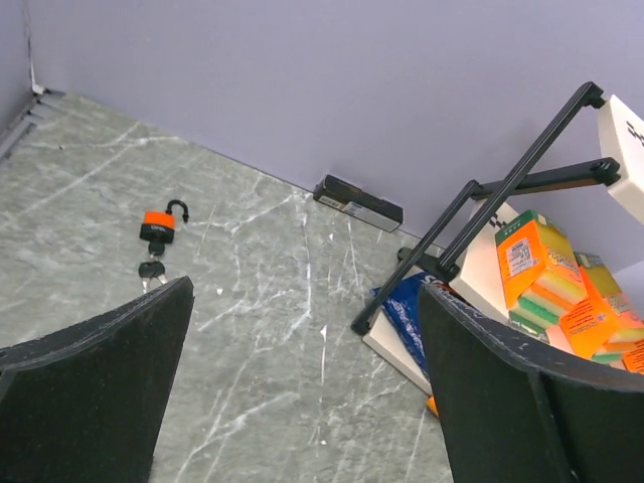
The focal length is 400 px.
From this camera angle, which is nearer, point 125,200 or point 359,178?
point 125,200

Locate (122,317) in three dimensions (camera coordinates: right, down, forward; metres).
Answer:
(-0.051, 0.019, 0.101)

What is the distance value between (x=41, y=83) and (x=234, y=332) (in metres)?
0.512

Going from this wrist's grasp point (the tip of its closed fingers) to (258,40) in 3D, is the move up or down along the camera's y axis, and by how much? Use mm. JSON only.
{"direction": "up", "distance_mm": 314}

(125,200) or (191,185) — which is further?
(191,185)

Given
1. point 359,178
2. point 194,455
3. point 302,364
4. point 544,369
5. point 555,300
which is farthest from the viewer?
point 359,178

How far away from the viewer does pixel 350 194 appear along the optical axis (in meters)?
0.772

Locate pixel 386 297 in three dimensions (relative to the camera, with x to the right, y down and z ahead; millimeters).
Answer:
(109, 88, 652)

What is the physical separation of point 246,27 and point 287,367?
0.491 meters

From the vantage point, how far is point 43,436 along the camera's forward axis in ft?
0.230

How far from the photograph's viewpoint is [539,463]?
7.0cm

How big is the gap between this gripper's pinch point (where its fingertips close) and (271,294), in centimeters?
48.3

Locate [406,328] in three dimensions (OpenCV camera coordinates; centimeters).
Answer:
(14.2, 14.0, 65.4)

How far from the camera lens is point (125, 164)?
24.46 inches

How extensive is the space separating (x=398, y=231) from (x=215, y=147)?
416 mm

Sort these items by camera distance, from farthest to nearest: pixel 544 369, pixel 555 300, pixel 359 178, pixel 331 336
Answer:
pixel 359 178 → pixel 331 336 → pixel 555 300 → pixel 544 369

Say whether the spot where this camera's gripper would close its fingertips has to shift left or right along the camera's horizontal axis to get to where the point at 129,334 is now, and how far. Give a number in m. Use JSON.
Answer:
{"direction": "left", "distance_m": 0.043}

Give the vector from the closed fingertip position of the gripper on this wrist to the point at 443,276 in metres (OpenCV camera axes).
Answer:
(0.162, 0.023, 0.351)

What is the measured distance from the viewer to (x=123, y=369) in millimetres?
97

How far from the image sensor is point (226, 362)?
0.534 meters

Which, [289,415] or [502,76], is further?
[502,76]

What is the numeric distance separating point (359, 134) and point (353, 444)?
49.7cm

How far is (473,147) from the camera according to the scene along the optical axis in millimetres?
699

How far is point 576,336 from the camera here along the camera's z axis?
1.706 ft

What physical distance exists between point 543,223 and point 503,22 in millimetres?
283

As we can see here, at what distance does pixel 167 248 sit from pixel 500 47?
1.857 ft

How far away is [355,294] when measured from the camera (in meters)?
0.706
